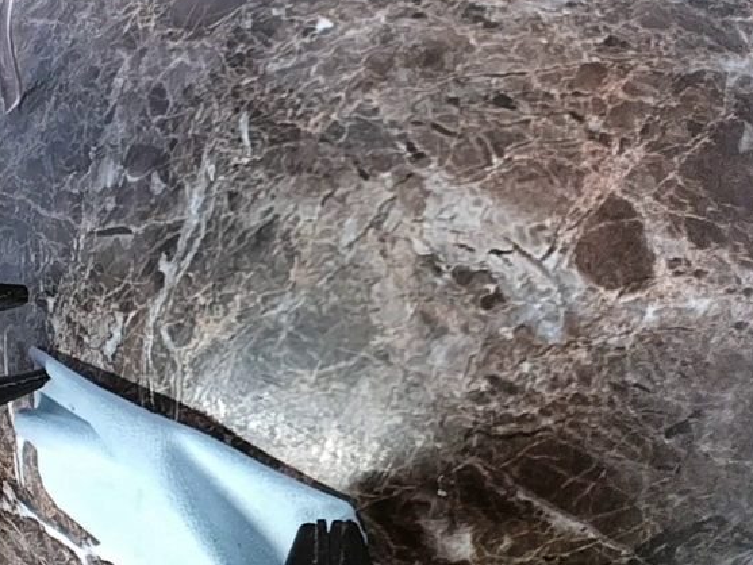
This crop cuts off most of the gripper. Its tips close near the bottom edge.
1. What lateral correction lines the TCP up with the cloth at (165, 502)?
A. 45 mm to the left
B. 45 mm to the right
A.
